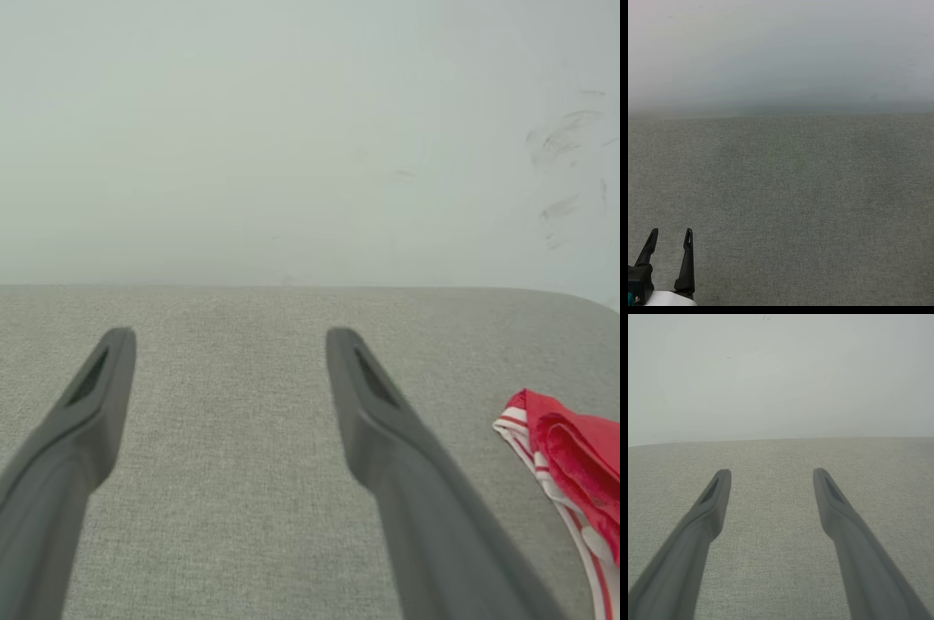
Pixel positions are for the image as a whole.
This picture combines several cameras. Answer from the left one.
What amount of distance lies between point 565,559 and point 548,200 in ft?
1.721

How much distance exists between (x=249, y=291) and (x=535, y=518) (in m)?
0.322

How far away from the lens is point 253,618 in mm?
221

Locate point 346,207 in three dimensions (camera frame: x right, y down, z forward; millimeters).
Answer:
(47, -139, 669)

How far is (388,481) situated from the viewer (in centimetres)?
7.9

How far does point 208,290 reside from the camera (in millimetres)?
502

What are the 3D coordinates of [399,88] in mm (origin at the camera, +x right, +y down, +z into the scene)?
(104, -265, 600)

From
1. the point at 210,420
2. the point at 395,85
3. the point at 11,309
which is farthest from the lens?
the point at 395,85

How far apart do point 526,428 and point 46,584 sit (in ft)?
1.067

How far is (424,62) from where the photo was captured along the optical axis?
0.589m

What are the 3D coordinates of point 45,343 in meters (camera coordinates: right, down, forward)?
(-0.230, 0.029, 0.388)

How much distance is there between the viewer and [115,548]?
0.237 m

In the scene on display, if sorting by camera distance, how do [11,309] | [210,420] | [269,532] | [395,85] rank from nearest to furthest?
1. [269,532]
2. [210,420]
3. [11,309]
4. [395,85]

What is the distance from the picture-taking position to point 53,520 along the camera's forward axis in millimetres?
60

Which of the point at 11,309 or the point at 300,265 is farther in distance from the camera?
the point at 300,265

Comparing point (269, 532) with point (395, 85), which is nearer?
point (269, 532)

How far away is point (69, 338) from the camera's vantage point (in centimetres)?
39.6

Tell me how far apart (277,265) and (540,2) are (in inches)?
16.80

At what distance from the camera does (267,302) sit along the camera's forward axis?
1.560ft

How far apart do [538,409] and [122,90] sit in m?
0.561

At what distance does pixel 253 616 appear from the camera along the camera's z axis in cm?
22.2

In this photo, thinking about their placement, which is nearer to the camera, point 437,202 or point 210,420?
point 210,420

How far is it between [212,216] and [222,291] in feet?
0.648
